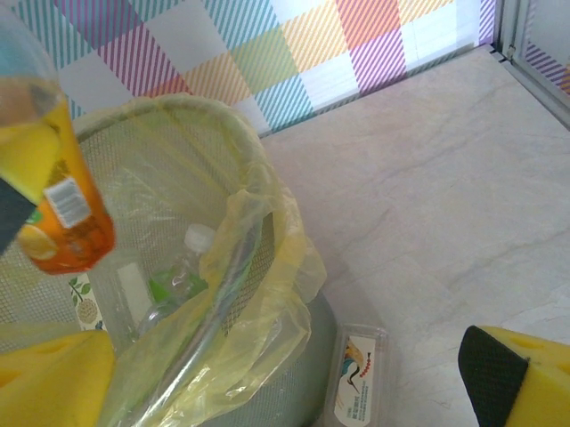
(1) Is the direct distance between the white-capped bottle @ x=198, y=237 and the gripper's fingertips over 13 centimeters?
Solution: Yep
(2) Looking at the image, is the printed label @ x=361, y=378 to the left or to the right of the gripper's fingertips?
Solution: Right
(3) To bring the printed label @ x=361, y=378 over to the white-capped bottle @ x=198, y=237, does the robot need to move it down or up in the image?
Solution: Up
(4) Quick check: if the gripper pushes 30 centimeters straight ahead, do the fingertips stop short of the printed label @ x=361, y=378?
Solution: Nope
